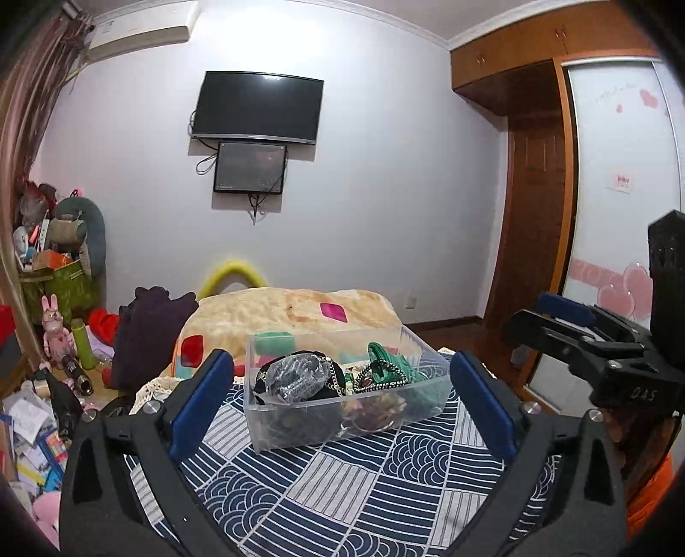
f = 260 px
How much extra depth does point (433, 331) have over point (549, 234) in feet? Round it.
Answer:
2
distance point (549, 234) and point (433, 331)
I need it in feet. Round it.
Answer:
4
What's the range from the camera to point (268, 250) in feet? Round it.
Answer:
5
